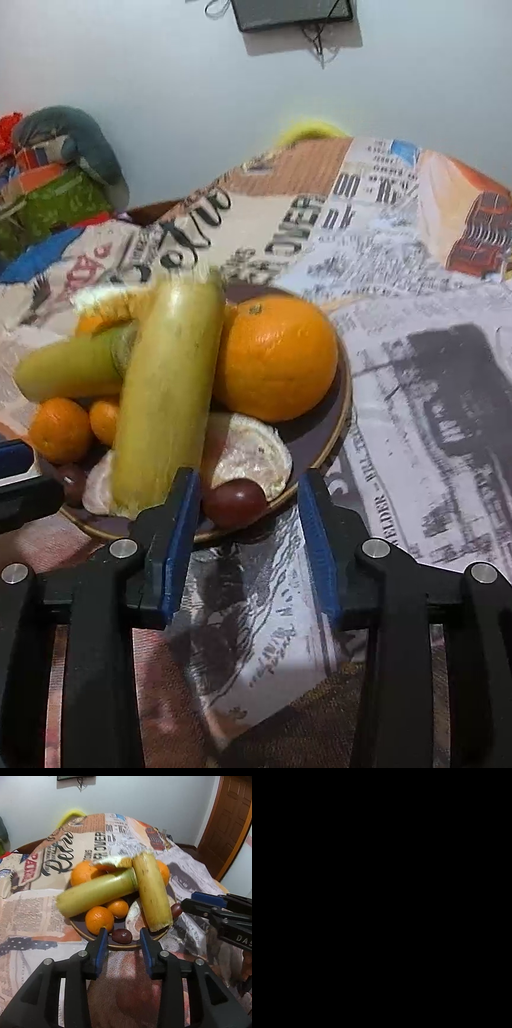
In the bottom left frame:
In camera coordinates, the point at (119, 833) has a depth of 44 centimeters.
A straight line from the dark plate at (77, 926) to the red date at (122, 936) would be 6 centimeters long.
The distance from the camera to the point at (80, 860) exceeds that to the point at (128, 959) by 15 centimeters.
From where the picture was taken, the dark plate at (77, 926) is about 15 centimeters away.
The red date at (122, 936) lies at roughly 14 centimeters from the camera.
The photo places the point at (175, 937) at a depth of 17 centimeters.
